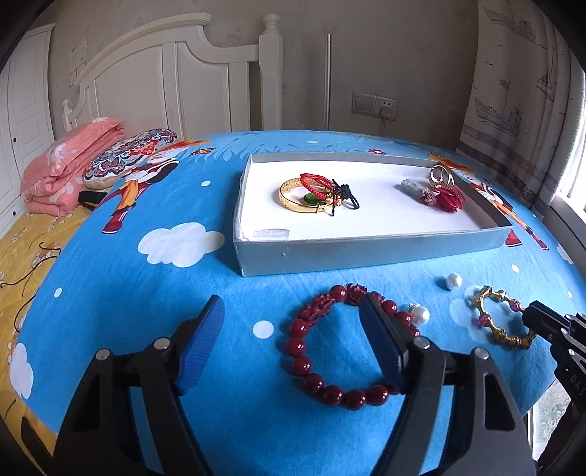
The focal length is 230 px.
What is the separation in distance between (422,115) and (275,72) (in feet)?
1.91

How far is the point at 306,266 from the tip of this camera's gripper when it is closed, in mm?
35

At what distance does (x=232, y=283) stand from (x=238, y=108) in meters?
0.83

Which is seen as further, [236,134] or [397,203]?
[236,134]

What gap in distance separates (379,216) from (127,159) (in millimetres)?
670

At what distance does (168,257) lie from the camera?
0.570 feet

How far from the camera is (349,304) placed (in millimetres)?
143

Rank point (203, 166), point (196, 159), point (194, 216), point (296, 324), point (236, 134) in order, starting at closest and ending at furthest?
point (296, 324) → point (194, 216) → point (203, 166) → point (196, 159) → point (236, 134)

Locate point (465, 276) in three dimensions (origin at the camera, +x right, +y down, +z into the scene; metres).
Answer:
(0.156, 0.032, 0.158)

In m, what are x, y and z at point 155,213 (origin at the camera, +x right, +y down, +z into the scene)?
(-0.160, -0.032, 0.228)

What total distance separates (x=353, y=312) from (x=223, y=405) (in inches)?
3.86

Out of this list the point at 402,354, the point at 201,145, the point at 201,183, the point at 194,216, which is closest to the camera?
the point at 402,354

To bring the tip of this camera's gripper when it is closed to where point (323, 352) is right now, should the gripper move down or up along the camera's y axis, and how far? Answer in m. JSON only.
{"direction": "down", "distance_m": 0.029}

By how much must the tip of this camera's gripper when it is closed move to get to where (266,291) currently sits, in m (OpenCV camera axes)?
(-0.017, 0.000, 0.021)

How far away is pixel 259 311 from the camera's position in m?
0.14

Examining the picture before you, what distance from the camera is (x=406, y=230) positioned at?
0.672ft

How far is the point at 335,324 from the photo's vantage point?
132 millimetres

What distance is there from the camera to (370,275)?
6.41 inches

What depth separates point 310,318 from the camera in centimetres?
12.8

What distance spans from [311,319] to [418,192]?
0.701ft

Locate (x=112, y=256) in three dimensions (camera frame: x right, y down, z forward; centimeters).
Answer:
(-17.8, 1.5, 17.2)

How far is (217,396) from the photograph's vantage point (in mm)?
95

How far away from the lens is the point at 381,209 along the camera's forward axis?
0.755 ft

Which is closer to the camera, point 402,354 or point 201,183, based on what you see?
point 402,354

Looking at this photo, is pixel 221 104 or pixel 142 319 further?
pixel 221 104

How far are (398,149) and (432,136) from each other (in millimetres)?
504

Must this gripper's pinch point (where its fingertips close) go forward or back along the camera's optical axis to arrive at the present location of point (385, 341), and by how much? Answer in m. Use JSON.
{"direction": "back", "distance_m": 0.052}
